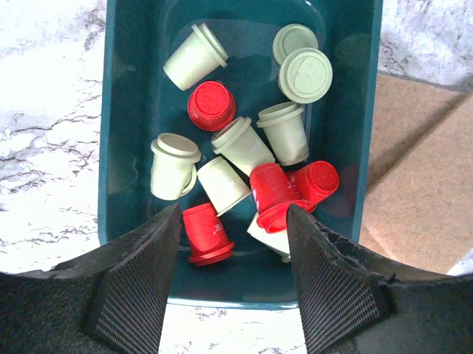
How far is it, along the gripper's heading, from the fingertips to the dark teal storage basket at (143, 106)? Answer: Roughly 10.1 centimetres.
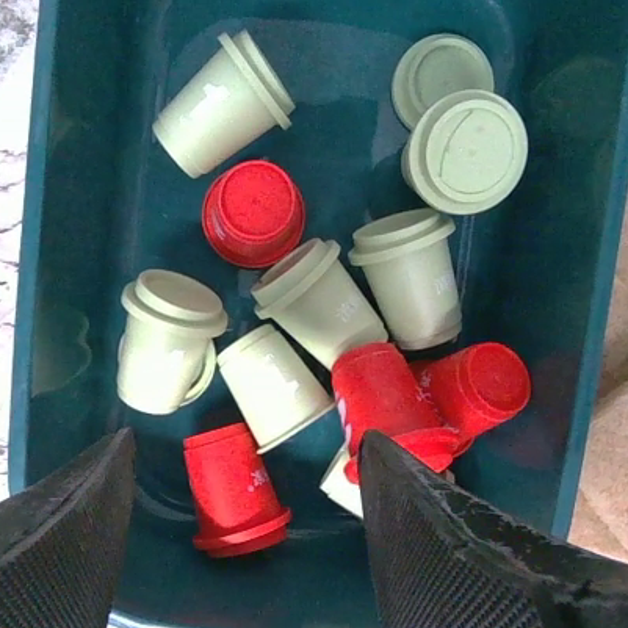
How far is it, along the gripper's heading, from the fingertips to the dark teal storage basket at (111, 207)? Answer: Roughly 10.6 centimetres.
